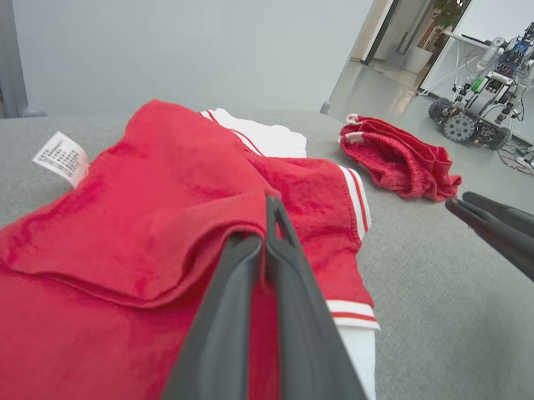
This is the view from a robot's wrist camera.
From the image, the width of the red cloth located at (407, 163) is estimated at 7.9cm.
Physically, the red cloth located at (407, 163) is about 16.8cm in length.
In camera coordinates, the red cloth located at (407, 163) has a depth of 34.4cm.
